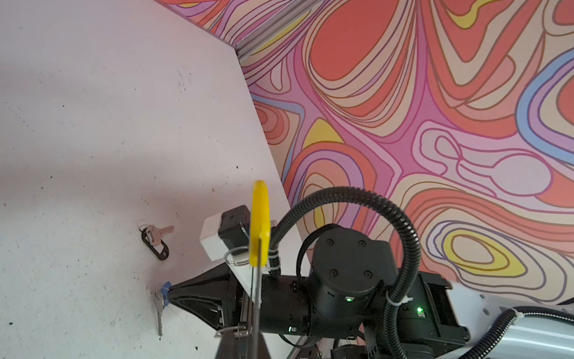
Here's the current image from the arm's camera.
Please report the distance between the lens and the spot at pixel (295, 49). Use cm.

approx. 86.8 cm

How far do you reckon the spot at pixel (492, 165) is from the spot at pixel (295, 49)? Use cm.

approx. 55.1 cm

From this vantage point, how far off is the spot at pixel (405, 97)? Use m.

approx. 0.769 m

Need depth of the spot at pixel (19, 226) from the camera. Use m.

approx. 0.237 m

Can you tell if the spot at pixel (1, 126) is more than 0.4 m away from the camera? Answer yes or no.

no

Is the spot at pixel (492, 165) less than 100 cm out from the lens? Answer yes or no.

yes

